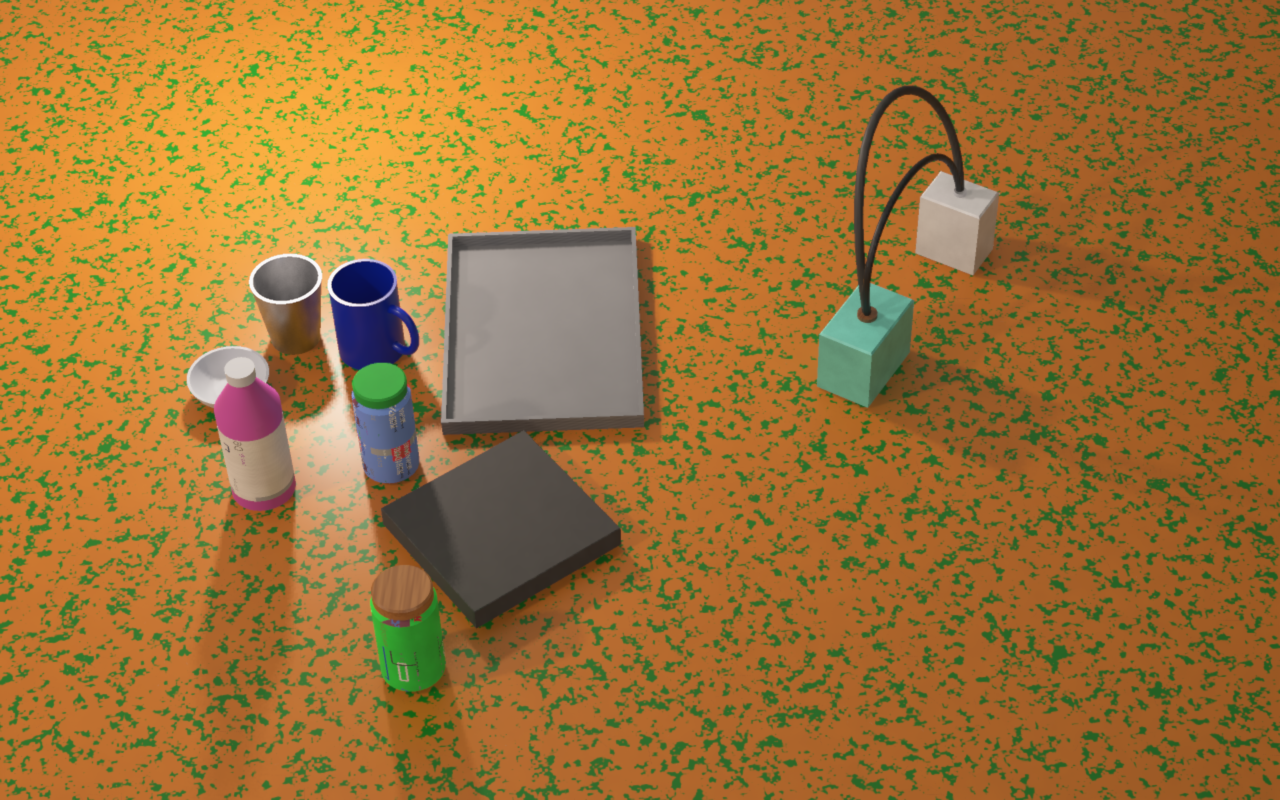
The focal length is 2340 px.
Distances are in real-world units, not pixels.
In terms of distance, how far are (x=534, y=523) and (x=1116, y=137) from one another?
3.056 feet

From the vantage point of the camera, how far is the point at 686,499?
245.1cm

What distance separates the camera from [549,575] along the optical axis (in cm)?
236.2

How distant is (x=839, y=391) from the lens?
2543mm

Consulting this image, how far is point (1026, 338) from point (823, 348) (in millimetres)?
252

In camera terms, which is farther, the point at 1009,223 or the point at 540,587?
the point at 1009,223

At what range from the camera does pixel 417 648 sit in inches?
87.92

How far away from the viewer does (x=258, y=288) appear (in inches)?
101.77

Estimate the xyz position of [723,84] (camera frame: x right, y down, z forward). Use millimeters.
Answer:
(105, -395, 2929)

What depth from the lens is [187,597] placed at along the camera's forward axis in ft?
7.79

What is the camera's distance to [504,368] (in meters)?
2.59

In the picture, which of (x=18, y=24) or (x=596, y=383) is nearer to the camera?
(x=596, y=383)

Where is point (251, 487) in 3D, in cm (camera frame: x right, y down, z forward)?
(-40.3, 9.1, 242.7)

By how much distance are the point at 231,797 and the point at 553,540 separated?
1.364ft

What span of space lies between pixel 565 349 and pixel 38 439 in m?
0.58

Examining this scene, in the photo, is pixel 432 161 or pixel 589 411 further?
pixel 432 161

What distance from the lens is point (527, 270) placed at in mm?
2696
